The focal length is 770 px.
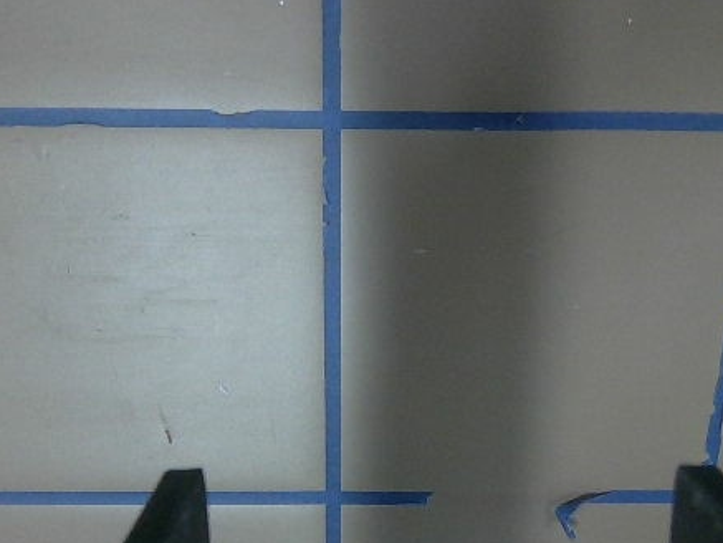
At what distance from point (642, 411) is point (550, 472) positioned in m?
0.07

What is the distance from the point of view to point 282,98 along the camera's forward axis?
415 millimetres

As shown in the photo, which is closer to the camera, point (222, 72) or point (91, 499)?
point (222, 72)

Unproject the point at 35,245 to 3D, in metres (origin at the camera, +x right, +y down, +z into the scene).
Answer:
(-0.183, -0.014, 0.440)

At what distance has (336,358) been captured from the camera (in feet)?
1.51

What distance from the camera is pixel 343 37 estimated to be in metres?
0.41

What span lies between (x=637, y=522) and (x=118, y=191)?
380 mm

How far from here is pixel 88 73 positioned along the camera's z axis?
0.41 m

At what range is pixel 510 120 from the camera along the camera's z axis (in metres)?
0.42

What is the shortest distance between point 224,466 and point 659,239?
0.965ft

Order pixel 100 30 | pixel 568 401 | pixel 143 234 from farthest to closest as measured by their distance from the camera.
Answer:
pixel 568 401
pixel 143 234
pixel 100 30

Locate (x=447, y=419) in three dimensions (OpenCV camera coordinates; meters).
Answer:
(0.053, 0.091, 0.471)

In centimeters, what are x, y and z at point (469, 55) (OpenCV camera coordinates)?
(5.6, -11.3, 40.8)

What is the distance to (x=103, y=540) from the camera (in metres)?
0.50

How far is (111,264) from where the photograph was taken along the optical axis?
1.454 ft

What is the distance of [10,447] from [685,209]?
42.6 cm

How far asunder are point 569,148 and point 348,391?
191 millimetres

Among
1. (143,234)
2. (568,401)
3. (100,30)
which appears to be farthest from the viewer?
(568,401)

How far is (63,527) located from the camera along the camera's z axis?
1.627 ft

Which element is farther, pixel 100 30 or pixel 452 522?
pixel 452 522

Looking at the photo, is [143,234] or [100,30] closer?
[100,30]

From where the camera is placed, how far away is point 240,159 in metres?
0.42

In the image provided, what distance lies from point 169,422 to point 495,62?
0.930 feet
